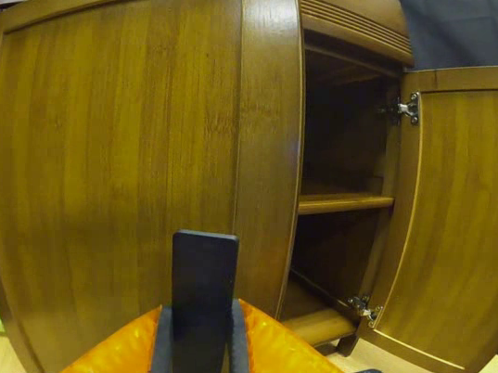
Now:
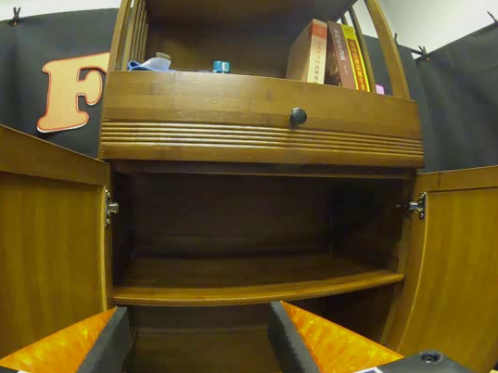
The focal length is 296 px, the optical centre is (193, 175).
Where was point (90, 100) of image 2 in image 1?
hidden
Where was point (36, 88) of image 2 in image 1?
out of view
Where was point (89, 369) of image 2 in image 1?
on the gripper
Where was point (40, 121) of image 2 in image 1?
out of view
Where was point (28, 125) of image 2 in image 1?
out of view
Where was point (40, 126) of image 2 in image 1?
out of view
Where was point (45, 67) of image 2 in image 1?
out of view
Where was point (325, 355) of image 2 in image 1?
on the gripper
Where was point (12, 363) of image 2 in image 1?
on the gripper
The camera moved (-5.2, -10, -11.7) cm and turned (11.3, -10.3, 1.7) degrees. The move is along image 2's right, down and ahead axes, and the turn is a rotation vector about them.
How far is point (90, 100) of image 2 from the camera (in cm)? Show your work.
Match in image 1: hidden, so can't triangulate
Estimated depth: about 88.8 cm
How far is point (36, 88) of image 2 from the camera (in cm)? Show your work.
Match in image 1: out of view, so can't triangulate
Estimated depth: about 87.8 cm
